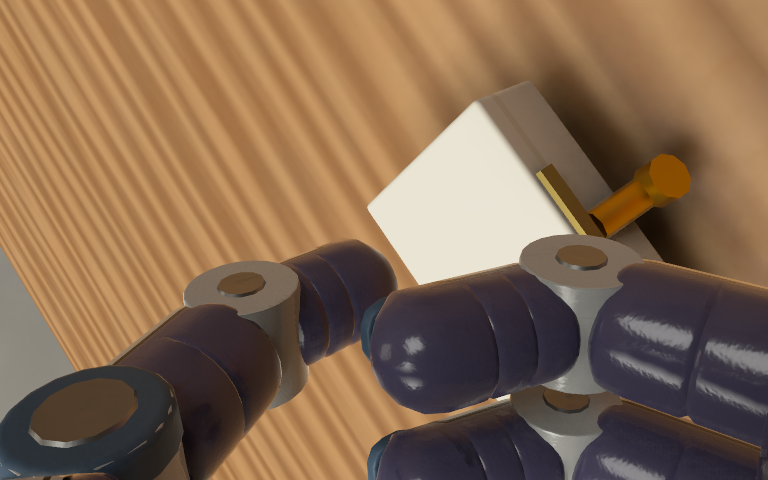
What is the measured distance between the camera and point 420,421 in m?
0.347

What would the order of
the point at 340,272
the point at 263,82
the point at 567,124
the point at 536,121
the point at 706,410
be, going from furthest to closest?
the point at 263,82, the point at 567,124, the point at 536,121, the point at 340,272, the point at 706,410

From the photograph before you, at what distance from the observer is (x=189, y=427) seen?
8.5cm

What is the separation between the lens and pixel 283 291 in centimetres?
10.7

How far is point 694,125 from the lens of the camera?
207mm

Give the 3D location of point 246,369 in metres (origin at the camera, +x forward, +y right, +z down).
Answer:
(0.096, -0.019, 0.018)

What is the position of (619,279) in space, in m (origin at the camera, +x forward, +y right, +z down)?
(0.085, 0.029, 0.005)

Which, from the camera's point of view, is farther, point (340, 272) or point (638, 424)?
point (340, 272)

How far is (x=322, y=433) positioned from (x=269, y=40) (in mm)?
232

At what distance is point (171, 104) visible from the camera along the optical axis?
395 mm

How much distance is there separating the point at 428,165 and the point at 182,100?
219 mm

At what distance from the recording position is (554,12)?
0.733ft

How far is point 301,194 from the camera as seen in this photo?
34.5 cm

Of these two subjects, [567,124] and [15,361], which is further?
[15,361]

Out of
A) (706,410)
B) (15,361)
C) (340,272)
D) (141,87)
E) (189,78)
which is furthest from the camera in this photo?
(15,361)

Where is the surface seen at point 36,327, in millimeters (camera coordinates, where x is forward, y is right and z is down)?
(1155, -590, 148)

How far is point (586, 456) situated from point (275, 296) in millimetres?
51

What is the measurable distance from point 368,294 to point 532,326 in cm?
3.9

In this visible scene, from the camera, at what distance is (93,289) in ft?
1.893

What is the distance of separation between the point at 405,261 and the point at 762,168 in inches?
4.50

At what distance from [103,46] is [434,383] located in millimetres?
411

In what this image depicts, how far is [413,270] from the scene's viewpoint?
0.783 feet
